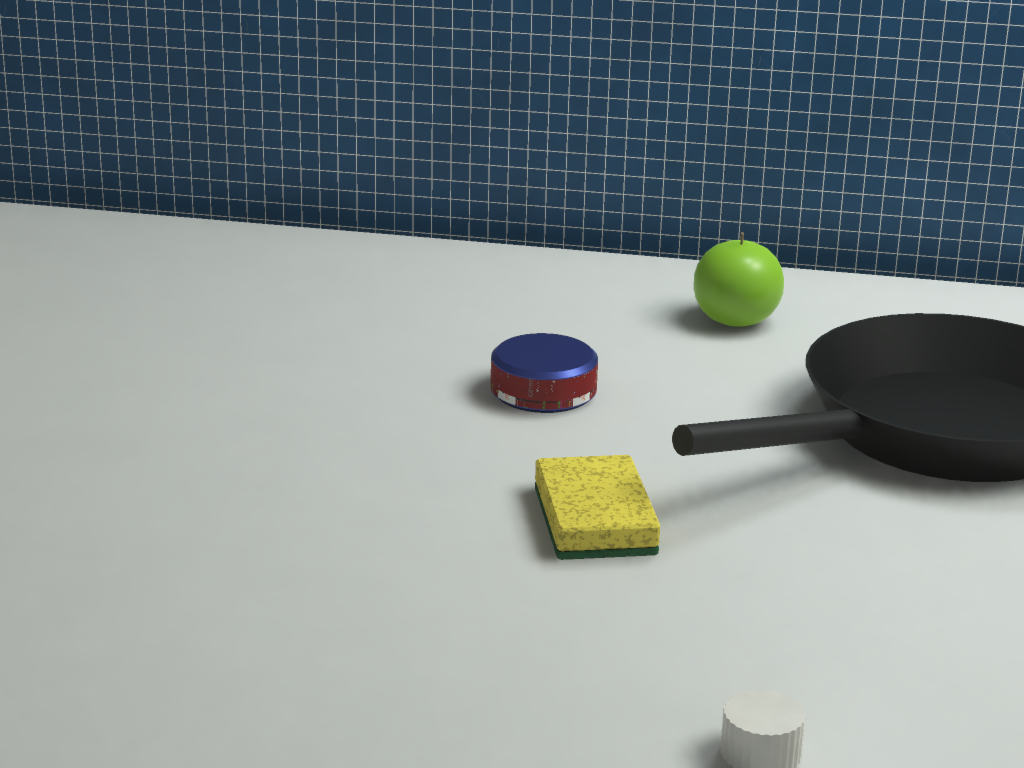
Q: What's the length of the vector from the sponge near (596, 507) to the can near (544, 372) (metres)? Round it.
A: approximately 0.2 metres
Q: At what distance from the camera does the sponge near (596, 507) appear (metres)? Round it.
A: approximately 1.4 metres
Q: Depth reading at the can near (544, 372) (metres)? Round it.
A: approximately 1.6 metres
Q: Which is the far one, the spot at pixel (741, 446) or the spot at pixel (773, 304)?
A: the spot at pixel (773, 304)
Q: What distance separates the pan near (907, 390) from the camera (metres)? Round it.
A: approximately 1.6 metres
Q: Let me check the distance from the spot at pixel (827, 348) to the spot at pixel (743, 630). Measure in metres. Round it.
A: approximately 0.4 metres
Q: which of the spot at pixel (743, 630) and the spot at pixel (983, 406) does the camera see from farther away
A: the spot at pixel (983, 406)
